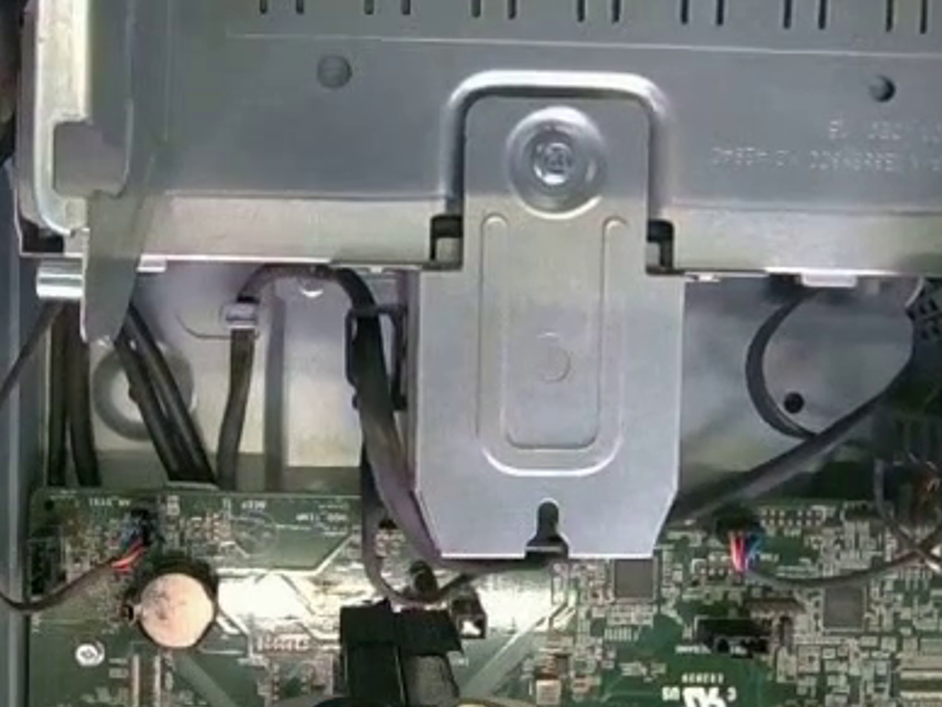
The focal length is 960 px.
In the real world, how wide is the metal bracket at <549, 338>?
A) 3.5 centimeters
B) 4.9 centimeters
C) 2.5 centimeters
B)
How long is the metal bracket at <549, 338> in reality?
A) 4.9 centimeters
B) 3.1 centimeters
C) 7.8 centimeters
C)
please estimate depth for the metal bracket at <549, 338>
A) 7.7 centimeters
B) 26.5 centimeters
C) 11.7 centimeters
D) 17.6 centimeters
D)
